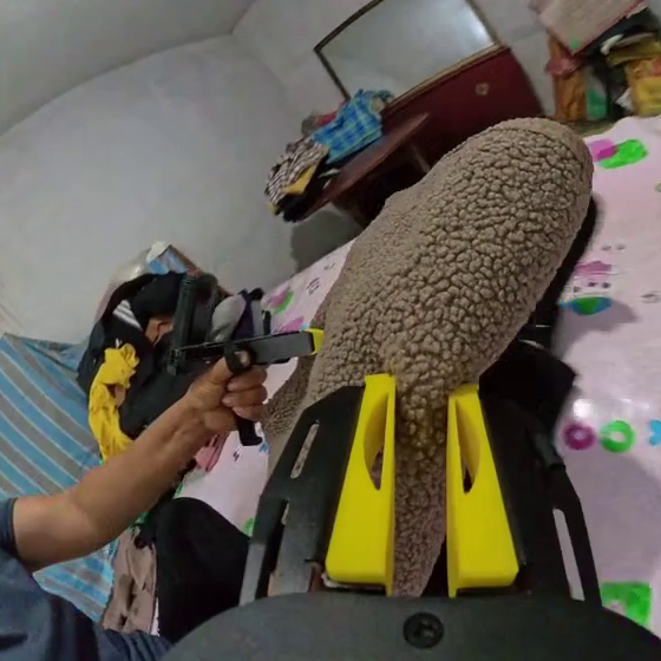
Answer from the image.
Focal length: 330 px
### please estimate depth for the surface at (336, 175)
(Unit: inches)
Depth: 97.9 in.

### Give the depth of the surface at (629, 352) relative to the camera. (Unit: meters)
The surface at (629, 352) sits about 0.300 m away.

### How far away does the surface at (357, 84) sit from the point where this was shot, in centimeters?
321.9 cm.

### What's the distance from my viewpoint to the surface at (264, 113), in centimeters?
Somewhere near 334.8 cm.

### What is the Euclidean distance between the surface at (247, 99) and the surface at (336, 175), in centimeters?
The distance is about 183.0 cm.

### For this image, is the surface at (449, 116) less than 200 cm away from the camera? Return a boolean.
false

